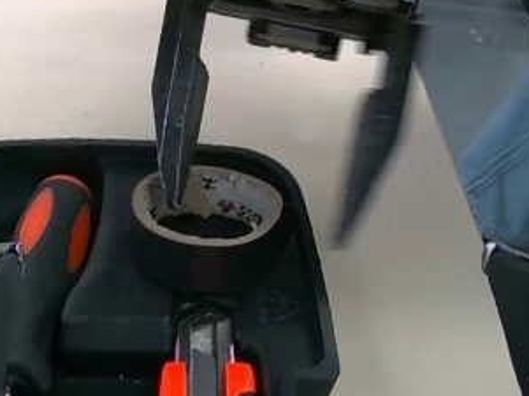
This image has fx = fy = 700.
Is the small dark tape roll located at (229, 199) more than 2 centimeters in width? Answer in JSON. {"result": true}
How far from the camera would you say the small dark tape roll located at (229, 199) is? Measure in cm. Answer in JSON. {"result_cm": 25.6}
